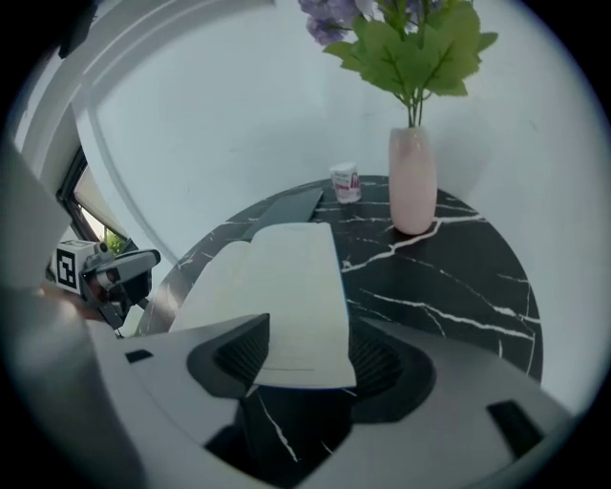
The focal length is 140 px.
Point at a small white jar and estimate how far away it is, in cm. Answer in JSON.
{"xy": [344, 181], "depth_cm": 26.2}
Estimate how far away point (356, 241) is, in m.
0.195
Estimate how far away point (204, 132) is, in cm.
39.4
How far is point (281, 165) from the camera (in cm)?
55.1
